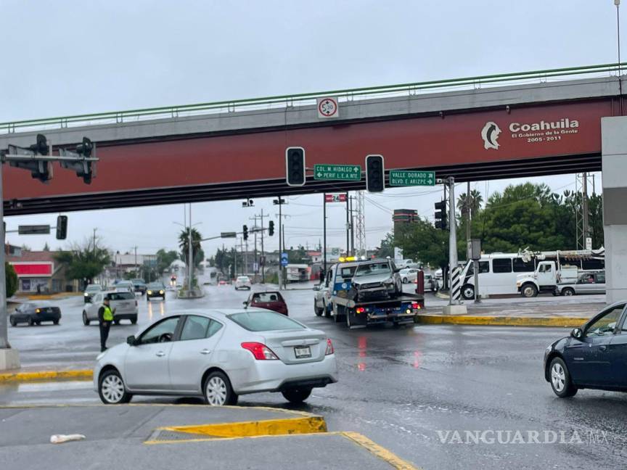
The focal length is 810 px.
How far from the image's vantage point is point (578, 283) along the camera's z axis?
4834 cm

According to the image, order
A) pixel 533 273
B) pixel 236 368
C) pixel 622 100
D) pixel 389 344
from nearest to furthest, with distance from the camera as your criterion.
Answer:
pixel 236 368
pixel 389 344
pixel 622 100
pixel 533 273

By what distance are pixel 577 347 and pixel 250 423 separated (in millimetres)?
5383

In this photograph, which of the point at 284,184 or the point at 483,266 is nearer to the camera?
the point at 284,184

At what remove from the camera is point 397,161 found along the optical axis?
1181 inches

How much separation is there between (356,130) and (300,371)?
1970 centimetres

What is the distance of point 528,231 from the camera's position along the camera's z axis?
74.4 m

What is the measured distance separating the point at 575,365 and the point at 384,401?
111 inches

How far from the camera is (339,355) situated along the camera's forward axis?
18969 mm

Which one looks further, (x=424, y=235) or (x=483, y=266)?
(x=424, y=235)

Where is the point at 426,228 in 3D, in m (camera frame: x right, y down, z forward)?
(9.66, -0.53, 68.94)

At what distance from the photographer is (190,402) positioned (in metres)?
12.6

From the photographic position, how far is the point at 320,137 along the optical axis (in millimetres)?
30375

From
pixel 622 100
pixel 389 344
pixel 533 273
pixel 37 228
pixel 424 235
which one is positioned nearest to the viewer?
pixel 389 344

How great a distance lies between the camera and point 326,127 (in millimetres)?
30422

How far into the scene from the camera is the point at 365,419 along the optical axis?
10.6 meters

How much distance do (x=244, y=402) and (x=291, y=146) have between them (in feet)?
61.9

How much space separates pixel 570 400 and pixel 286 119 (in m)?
20.0

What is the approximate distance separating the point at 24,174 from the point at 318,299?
1428 cm

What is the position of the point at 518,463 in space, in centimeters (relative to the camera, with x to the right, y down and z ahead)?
(200, 223, 786)

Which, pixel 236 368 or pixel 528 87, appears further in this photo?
pixel 528 87

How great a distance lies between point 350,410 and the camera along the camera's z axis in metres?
11.4

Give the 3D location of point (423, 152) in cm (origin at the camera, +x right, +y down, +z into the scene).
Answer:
(407, -305, 2980)
